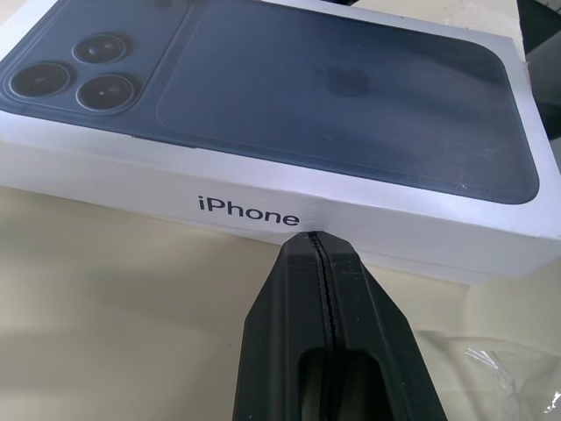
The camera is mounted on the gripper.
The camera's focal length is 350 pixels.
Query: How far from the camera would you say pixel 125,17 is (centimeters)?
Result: It's 11.6 cm away.
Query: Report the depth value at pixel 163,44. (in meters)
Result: The camera is 0.111 m from pixel 163,44.
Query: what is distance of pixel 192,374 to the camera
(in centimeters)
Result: The camera is 9.3 cm from pixel 192,374.
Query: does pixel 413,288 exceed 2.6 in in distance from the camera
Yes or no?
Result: Yes
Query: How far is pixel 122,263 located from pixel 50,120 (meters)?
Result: Close to 0.044 m.
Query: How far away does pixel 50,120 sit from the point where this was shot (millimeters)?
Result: I'd estimate 93 mm.
